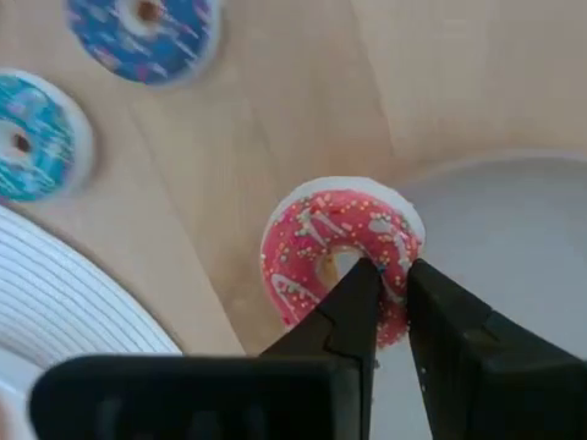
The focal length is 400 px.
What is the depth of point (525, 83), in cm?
15.5
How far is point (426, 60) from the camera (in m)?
0.152
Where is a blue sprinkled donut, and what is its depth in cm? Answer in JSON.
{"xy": [23, 127], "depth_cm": 14.3}
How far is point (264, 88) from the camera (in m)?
0.154
